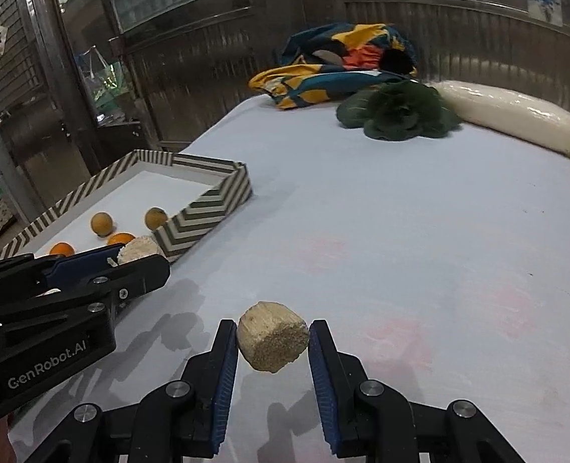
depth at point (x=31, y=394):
6.1 cm
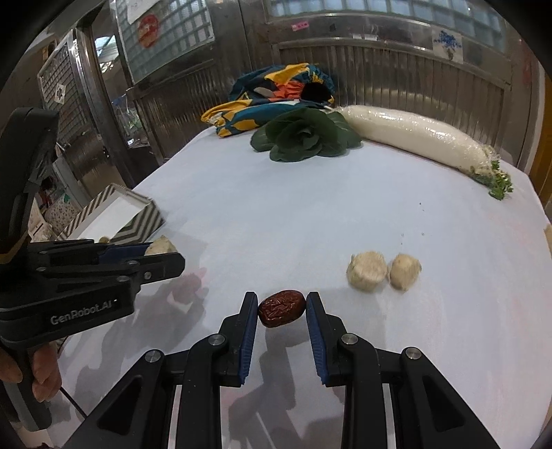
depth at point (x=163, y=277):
12.9 cm
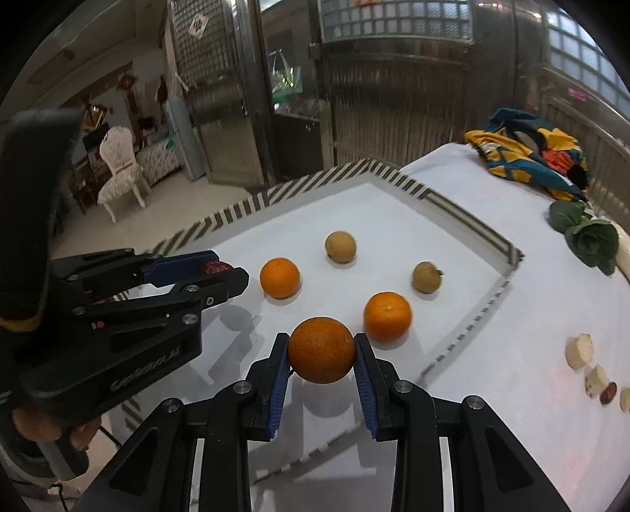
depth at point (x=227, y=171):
198.7 cm
